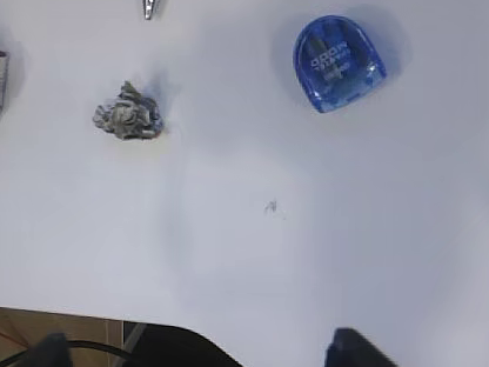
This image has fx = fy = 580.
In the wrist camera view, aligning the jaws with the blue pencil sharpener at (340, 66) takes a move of 7.1 centimeters to the right and 3.0 centimeters up.
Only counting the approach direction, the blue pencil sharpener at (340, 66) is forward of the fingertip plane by 17.1 centimeters.
